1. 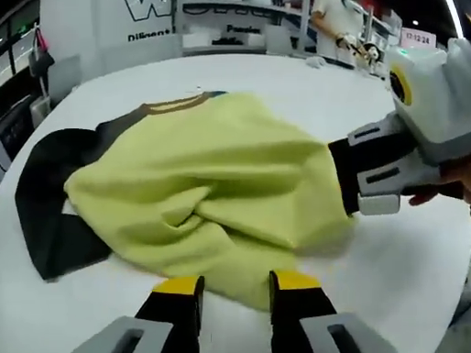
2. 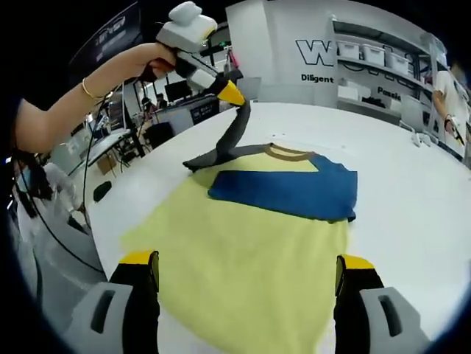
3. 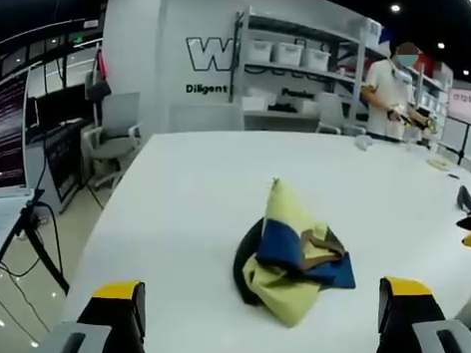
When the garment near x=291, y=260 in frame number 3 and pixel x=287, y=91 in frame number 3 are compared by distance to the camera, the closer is the garment near x=291, y=260 in frame number 3.
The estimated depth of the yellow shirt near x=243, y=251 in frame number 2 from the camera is 20.5 cm.
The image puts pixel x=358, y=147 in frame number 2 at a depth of 38.2 cm.
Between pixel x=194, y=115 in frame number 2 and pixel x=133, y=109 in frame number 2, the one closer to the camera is pixel x=194, y=115 in frame number 2.
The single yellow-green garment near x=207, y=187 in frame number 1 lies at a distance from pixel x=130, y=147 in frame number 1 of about 14.1 cm.
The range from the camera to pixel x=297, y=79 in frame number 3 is 272.6 cm.
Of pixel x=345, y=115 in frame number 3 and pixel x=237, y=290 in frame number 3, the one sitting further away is pixel x=345, y=115 in frame number 3.
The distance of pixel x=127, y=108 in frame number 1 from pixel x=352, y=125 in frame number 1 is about 44.5 cm.
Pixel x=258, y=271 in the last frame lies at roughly 27.6 cm from the camera.
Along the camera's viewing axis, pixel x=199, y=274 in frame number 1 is 12.0 cm out.
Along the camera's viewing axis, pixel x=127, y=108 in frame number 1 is 33.2 cm out.
